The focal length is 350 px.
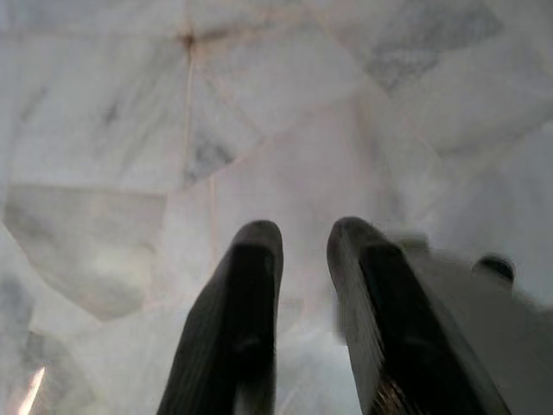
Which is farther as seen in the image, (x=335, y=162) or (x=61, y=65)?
(x=61, y=65)

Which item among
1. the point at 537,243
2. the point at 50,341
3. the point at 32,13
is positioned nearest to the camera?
the point at 537,243

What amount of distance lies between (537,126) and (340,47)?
382 mm

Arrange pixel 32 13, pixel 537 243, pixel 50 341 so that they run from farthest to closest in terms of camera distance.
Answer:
pixel 32 13 → pixel 50 341 → pixel 537 243

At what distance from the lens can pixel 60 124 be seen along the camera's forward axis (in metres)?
0.74

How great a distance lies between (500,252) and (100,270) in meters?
0.75

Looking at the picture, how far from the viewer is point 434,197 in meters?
0.63

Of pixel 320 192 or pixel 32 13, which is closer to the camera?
pixel 320 192

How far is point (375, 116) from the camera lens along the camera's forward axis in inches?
25.66

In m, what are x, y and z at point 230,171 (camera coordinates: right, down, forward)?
(-0.093, -0.069, 0.669)

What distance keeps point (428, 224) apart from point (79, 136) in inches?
27.93

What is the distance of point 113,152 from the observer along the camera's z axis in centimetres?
70.1

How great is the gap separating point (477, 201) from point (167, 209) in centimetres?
57.3

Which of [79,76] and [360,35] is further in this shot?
[79,76]

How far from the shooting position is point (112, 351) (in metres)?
0.69

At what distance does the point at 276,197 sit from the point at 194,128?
20.8 cm

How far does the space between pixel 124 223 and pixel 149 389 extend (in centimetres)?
32.3

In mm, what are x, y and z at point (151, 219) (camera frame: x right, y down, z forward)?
(-247, 22, 681)

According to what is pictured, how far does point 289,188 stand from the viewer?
65.9 centimetres

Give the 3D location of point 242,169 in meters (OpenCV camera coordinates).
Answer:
(-0.070, -0.072, 0.668)

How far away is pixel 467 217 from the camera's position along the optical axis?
62.7cm

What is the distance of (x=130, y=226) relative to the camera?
686mm

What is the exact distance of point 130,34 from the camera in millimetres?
736
